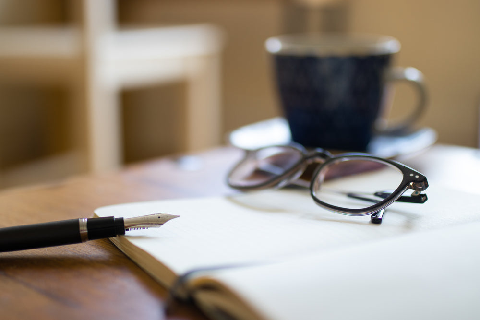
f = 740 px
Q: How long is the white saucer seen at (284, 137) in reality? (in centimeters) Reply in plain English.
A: Taking its longest dimension, the white saucer seen at (284, 137) measures about 15.0 centimetres.
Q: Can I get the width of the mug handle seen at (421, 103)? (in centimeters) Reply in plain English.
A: The span of the mug handle seen at (421, 103) from edge to edge is 3.4 centimetres.
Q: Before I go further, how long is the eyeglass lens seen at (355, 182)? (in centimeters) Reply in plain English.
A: The longest visible dimension of the eyeglass lens seen at (355, 182) is 5.4 centimetres.
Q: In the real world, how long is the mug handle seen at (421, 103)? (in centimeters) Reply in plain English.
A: The longest side of the mug handle seen at (421, 103) is approximately 5.1 centimetres.
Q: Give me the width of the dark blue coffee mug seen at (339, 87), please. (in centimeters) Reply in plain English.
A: The width of the dark blue coffee mug seen at (339, 87) is 10.8 centimetres.
